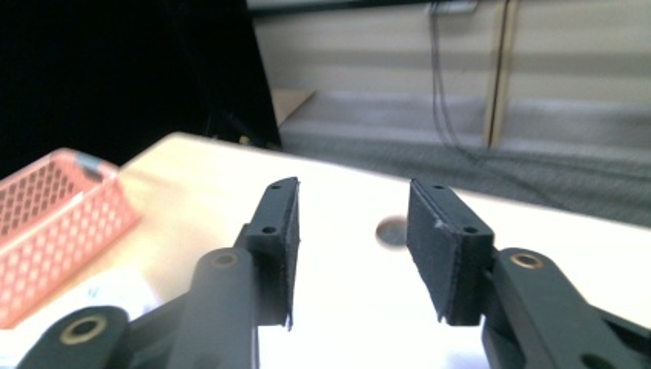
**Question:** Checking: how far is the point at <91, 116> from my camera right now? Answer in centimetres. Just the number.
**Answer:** 114.7

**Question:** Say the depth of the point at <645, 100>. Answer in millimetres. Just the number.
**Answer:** 1127

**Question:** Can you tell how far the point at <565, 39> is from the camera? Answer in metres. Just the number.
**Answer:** 1.101

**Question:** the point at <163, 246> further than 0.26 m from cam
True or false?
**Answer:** true

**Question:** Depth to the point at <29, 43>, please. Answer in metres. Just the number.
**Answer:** 0.973

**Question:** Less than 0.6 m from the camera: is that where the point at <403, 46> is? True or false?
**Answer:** false

